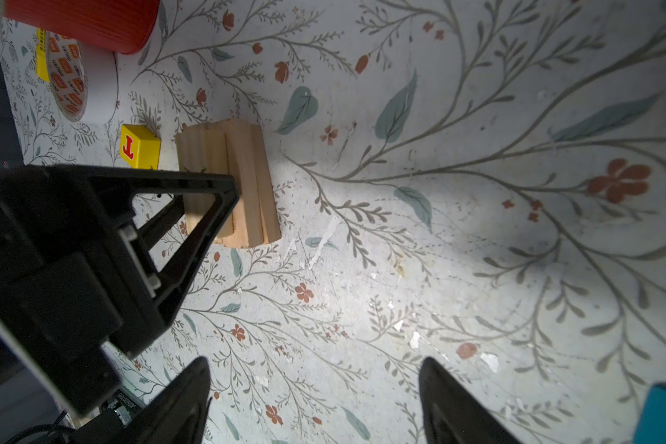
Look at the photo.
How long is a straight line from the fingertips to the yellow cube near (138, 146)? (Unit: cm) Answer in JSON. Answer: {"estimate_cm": 22.9}
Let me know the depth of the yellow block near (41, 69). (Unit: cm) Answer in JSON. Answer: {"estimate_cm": 27.9}
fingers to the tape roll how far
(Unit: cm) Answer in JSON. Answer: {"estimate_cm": 30.5}
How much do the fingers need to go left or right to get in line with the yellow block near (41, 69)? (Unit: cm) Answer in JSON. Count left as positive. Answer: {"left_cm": 29.3}
